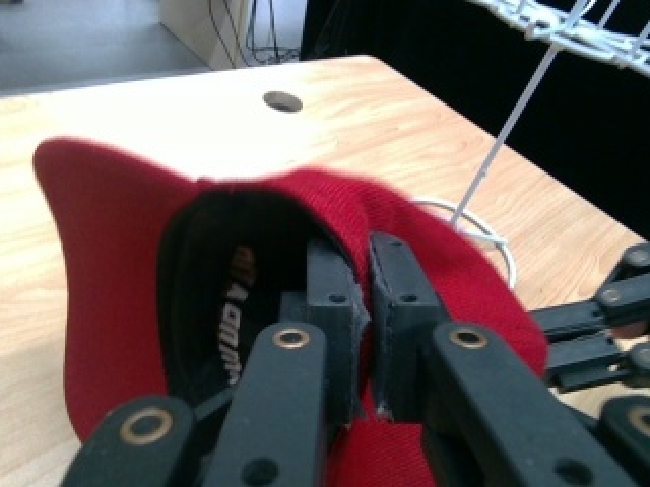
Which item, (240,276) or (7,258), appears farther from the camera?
(7,258)

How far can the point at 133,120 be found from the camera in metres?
0.430

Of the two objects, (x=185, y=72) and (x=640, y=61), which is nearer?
(x=640, y=61)

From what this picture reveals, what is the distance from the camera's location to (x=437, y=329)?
7.3cm

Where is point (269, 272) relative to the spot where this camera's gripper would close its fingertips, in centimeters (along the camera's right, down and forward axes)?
(-2.5, 0.8, 4.2)

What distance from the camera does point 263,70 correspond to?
57.7 cm

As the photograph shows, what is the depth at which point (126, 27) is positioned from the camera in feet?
5.837

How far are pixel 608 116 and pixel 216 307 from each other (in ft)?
3.685

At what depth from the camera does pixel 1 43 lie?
145.4cm

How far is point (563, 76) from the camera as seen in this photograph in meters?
1.046

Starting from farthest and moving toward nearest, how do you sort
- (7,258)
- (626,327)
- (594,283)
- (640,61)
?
(594,283)
(7,258)
(640,61)
(626,327)

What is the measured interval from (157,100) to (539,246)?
43.0cm

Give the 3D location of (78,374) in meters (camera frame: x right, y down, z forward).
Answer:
(-0.115, 0.061, 0.199)

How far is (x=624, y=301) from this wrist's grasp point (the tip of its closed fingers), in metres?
0.122

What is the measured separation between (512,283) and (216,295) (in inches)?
12.74

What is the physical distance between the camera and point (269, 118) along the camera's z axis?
0.499 metres

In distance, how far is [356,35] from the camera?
1.463m

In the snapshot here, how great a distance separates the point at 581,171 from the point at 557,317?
1080 mm

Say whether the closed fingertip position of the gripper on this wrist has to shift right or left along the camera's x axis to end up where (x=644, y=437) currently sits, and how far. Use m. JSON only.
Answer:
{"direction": "right", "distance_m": 0.033}

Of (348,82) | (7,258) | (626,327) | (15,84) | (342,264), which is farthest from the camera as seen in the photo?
(15,84)

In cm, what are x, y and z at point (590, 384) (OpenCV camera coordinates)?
(9.7, 5.2, 16.3)

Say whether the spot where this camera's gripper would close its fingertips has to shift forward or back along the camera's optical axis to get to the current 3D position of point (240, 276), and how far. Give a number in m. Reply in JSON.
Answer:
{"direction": "forward", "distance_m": 0.047}

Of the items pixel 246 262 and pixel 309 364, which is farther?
pixel 246 262

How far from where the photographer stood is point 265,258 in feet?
0.503

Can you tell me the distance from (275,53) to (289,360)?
1770mm

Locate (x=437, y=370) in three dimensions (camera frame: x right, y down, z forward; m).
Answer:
(0.017, 0.020, 0.069)

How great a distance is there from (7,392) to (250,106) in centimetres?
37.5
